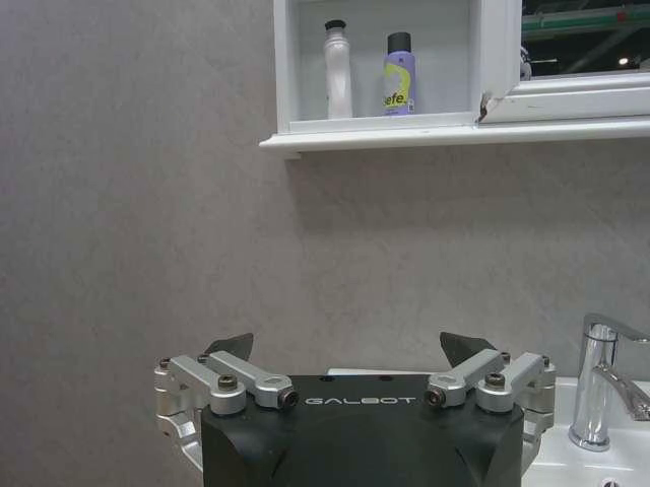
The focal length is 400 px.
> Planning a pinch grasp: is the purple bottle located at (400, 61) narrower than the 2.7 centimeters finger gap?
No.
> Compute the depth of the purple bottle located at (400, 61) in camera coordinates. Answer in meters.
0.532 meters.
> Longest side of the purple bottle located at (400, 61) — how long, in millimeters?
108 millimeters.
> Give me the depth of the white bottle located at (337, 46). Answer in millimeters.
548 millimeters.
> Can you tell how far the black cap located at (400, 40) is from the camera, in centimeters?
53.2 centimeters.
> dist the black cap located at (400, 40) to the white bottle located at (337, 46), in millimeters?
85 millimeters.
